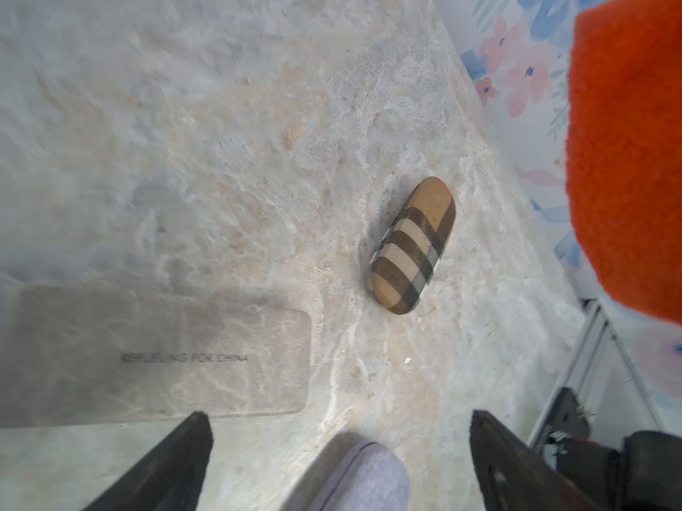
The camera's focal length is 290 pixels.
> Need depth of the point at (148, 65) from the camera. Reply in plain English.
The distance between the lens and the point at (148, 65) is 0.230m.
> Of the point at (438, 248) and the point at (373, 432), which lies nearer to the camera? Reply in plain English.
In the depth comparison of the point at (438, 248) and the point at (373, 432), the closer one is the point at (373, 432).
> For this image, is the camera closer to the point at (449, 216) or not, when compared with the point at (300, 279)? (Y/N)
N
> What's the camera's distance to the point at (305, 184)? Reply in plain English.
The estimated depth of the point at (305, 184) from the camera is 0.274m.
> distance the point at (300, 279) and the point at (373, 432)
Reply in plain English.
The point at (300, 279) and the point at (373, 432) sit about 0.140m from each other.
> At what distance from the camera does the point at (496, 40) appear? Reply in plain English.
The point at (496, 40) appears at a camera distance of 0.490m.
